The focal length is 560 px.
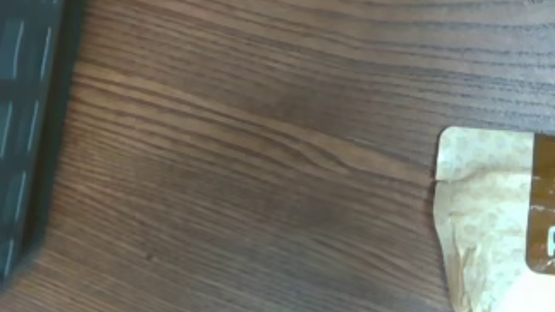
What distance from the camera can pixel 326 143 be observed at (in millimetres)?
292

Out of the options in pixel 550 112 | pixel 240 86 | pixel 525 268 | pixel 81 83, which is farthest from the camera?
pixel 81 83

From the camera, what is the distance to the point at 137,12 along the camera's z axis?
311 millimetres

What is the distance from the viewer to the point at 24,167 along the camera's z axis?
0.28 m

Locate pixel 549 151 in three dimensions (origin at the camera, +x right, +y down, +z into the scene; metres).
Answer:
(0.128, -0.002, 0.256)

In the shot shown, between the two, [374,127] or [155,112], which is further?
[155,112]

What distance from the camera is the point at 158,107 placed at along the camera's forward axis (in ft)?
1.03

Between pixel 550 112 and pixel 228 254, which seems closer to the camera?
pixel 550 112

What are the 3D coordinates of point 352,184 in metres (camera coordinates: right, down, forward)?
(0.039, 0.015, 0.291)

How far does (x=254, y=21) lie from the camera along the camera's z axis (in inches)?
11.63

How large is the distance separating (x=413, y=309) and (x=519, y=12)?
159 mm

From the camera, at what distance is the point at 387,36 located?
0.28m

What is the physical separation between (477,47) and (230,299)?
188 millimetres

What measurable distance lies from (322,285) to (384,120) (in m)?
0.09

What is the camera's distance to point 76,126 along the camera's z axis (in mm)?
326

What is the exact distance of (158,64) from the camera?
31.0 centimetres

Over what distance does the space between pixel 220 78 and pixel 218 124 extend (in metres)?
0.03

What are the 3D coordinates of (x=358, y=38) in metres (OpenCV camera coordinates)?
(0.042, -0.060, 0.283)

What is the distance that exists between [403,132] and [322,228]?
2.61 inches

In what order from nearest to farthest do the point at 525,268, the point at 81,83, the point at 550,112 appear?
1. the point at 525,268
2. the point at 550,112
3. the point at 81,83

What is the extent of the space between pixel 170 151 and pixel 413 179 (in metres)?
0.13

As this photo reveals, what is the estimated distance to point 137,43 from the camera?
31.2 centimetres

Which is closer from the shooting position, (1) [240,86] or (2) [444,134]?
(2) [444,134]
